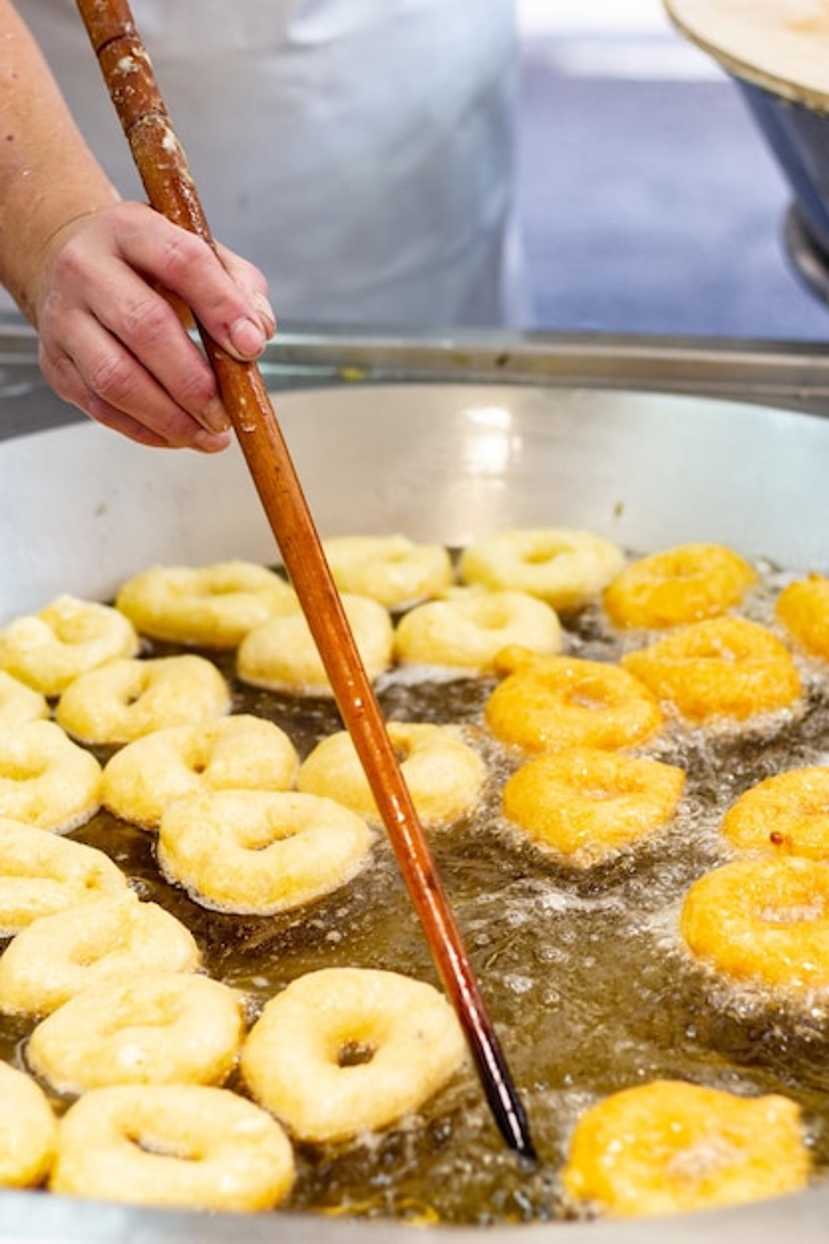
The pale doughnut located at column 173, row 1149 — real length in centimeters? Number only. 9.2
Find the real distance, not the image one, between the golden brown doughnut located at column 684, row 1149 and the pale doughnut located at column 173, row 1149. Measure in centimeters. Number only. 20.1
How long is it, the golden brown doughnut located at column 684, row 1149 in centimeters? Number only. 9.2
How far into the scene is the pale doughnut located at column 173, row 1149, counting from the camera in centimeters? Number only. 95.0
